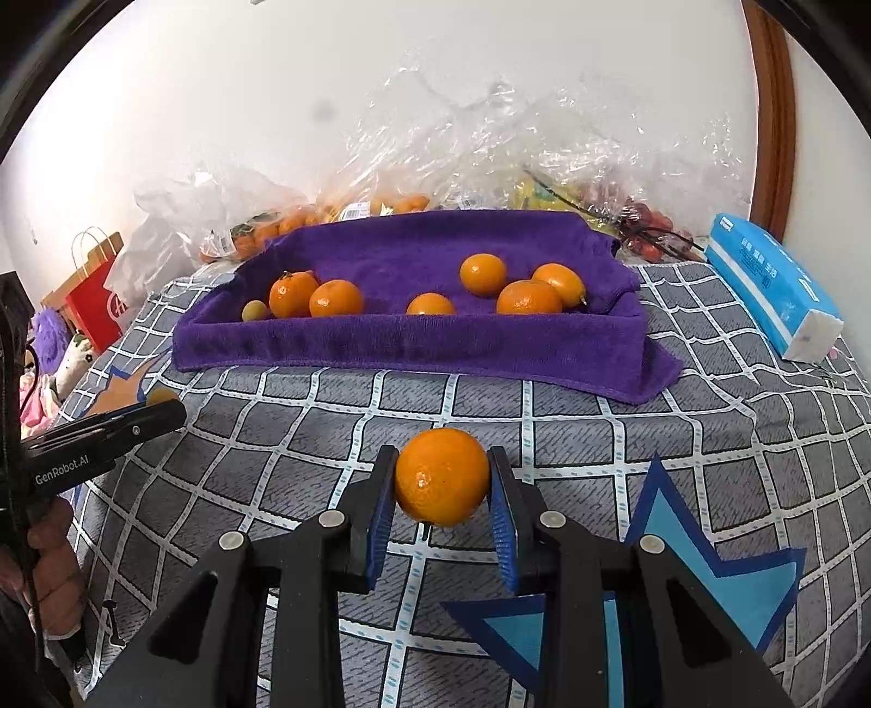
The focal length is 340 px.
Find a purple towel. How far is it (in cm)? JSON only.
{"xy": [603, 352], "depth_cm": 16.6}
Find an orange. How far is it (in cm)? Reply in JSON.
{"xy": [442, 468], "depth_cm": 9.5}
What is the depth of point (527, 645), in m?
0.084
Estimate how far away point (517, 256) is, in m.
0.300
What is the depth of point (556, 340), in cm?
17.3
